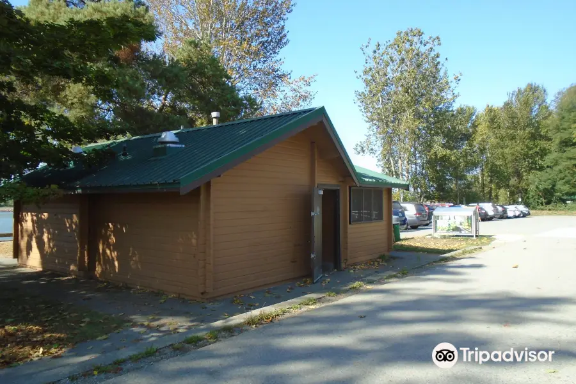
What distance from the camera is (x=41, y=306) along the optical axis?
299 inches

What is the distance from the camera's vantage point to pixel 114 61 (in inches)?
715

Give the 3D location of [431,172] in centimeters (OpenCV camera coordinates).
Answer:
(1680, -228, 4944)

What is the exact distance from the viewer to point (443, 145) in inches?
1742

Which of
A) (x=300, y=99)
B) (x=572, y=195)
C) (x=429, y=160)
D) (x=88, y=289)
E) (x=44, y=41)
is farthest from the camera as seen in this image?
(x=572, y=195)

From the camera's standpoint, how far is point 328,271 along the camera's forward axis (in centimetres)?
1116

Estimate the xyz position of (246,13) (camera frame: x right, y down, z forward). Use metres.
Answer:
(-2.73, -11.66, 27.56)

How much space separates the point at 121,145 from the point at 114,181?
3803 millimetres

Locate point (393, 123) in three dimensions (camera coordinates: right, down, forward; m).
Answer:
(9.90, -6.37, 39.53)

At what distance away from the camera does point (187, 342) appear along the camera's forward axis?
5562mm

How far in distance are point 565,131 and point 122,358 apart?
187ft

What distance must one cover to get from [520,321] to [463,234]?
1523 cm

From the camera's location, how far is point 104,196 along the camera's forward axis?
9852 mm

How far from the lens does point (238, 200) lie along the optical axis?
845 cm

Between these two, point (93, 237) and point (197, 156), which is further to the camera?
point (93, 237)

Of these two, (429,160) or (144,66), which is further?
(429,160)

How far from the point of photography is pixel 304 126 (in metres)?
9.23

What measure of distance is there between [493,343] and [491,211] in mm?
38007

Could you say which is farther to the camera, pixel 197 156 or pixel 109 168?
pixel 109 168

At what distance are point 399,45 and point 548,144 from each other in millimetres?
32757

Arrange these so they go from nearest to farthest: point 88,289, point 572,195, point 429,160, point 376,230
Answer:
point 88,289
point 376,230
point 429,160
point 572,195

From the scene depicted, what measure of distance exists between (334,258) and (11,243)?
15969 millimetres

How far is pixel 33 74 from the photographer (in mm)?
8180
